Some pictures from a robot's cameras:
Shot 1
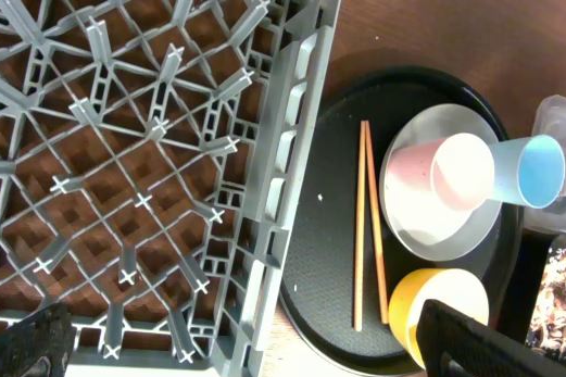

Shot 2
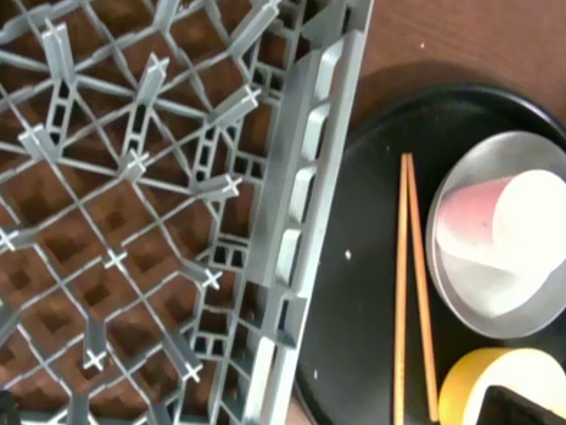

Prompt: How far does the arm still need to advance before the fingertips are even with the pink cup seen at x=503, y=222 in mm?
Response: 260 mm from the fingertips.

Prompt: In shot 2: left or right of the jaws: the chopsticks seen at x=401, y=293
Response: Right, that's it.

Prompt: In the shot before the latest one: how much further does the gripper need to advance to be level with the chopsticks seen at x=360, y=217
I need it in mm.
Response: 279 mm along the approach axis.

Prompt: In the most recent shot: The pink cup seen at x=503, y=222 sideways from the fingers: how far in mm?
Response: My estimate is 193 mm right.

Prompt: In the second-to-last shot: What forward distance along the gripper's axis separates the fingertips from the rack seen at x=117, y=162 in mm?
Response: Approx. 225 mm.

